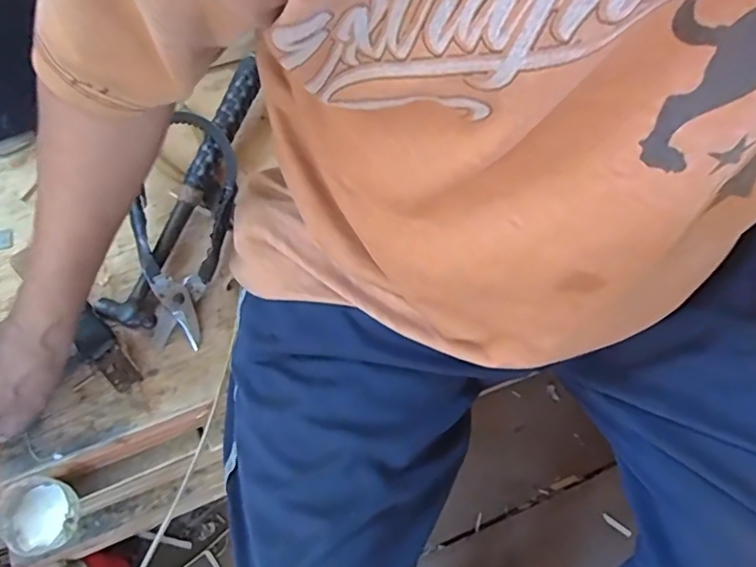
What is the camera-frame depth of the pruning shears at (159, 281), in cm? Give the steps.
Opposite edges: (177, 111), (195, 351)
Physical size parallel to the image plane: about 21.8 cm
Size in pixels = sqrt((195 - 177)^2 + (351 - 111)^2) = 241 px
Focal length: about 570 px
Depth = focal length * physical size / size in pixels = 570 * 21.8 / 241 = 51.6 cm
